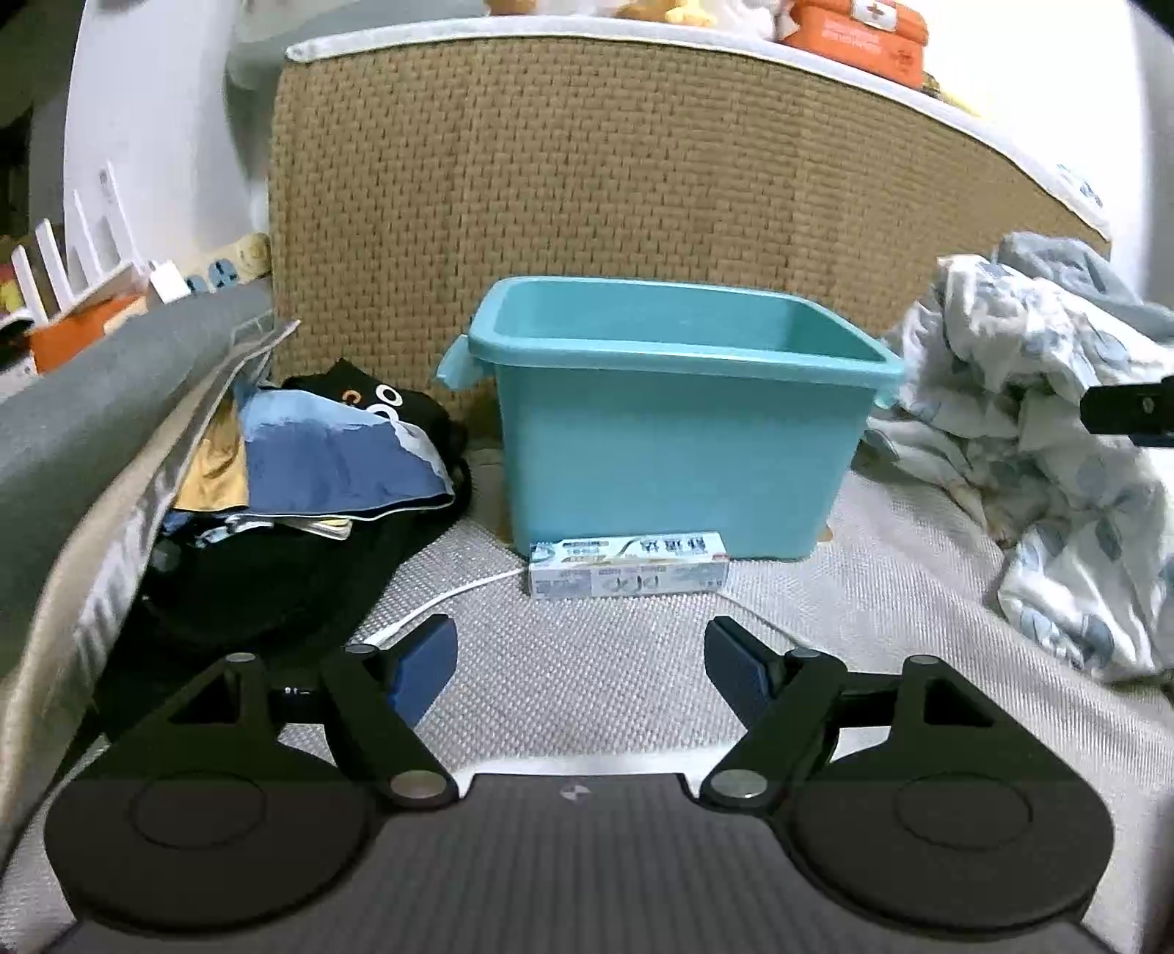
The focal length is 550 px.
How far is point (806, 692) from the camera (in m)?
0.08
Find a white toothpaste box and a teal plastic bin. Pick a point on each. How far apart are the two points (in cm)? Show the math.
White toothpaste box: pixel (646, 564), depth ~ 32.3 cm
Teal plastic bin: pixel (658, 405), depth ~ 29.4 cm
Offset in the image plane ~ 9.0 cm
Depth offset = 32.3 - 29.4 = 2.9 cm
Straight-line distance = sqrt(offset in the image plane**2 + depth offset**2) = sqrt(9.0**2 + 2.9**2) = 9.5 cm
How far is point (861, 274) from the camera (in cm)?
50.5
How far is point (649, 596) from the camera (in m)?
0.34
